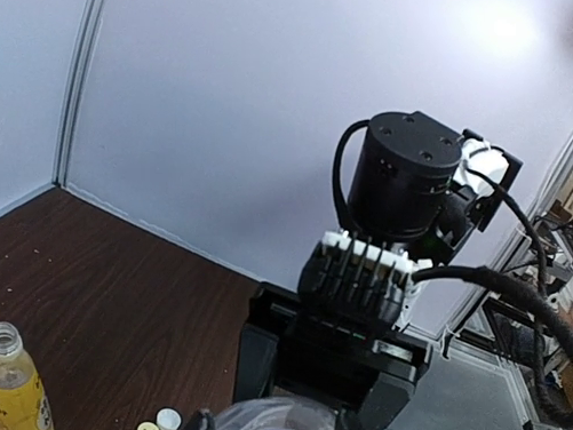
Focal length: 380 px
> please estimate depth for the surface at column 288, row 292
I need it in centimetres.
The camera is 20.4 centimetres from the surface at column 288, row 292.
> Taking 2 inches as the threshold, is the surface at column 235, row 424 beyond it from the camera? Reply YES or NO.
YES
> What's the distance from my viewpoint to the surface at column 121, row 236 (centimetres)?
Maybe 74.5 centimetres.
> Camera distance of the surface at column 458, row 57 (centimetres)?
I'd estimate 62.7 centimetres.
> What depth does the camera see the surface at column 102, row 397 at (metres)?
0.427 metres.
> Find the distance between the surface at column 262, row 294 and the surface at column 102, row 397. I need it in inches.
The distance is about 14.8 inches.
